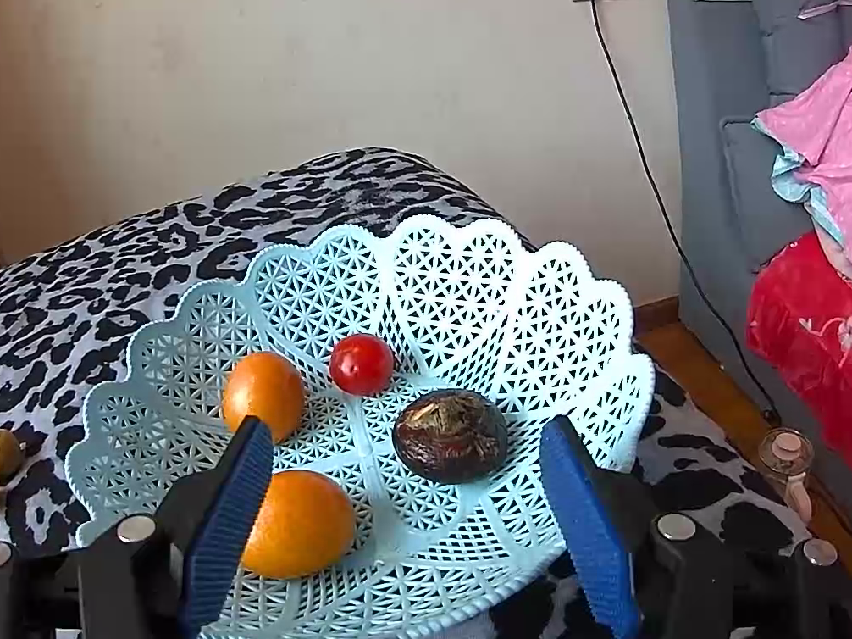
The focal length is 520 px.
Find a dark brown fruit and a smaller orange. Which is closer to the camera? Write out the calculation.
Dark brown fruit: pixel (451, 433), depth ≈ 18.1 cm
Smaller orange: pixel (263, 387), depth ≈ 21.1 cm
Compare the depths: 18.1 < 21.1
Closer to the camera: dark brown fruit
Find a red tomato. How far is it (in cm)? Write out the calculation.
Position in the image: (362, 360)
Edge pixels: (330, 357), (392, 372)
Apparent size = √((392 - 330)² + (372 - 357)²) = 64 px
Real size ≈ 2.9 cm
Depth = focal length × real size / apparent size = 520 × 2.9 / 64 = 23.6 cm
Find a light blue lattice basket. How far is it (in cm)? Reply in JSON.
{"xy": [471, 310], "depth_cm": 24.7}
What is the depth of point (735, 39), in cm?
86.6
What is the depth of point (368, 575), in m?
0.157
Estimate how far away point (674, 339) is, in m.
1.247
